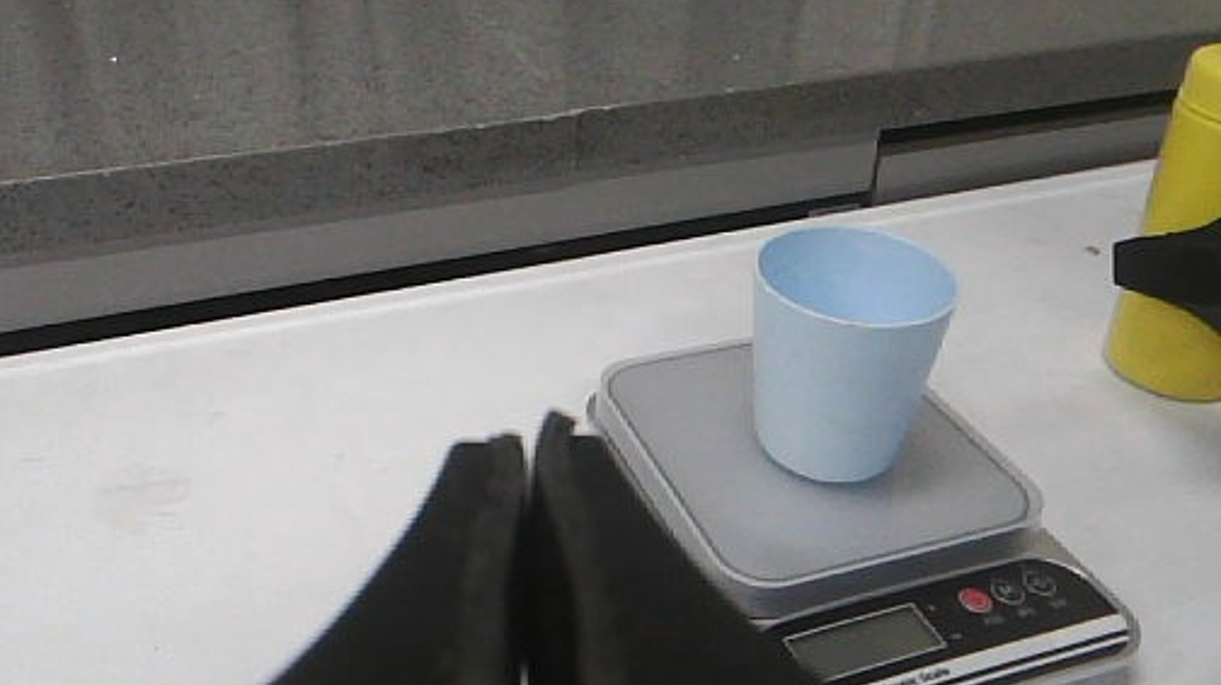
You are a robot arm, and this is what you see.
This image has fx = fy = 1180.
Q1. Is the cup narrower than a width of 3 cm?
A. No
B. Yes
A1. A. No

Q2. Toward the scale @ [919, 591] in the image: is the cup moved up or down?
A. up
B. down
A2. B. down

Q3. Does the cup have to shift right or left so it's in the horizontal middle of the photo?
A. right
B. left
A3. B. left

